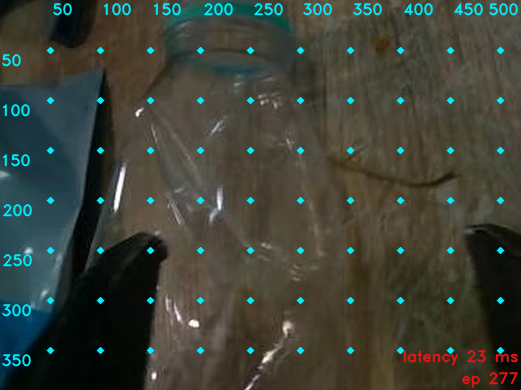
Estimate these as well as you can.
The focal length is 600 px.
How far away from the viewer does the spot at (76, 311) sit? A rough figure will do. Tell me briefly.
The camera is 3 inches from the spot at (76, 311).

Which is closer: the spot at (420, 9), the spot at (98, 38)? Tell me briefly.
The spot at (420, 9), I think.

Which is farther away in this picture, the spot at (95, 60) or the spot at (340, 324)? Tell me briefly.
The farther one is the spot at (95, 60).

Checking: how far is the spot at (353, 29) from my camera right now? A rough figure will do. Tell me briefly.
Somewhere near 6 inches.

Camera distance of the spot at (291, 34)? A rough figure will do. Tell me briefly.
Around 6 inches.

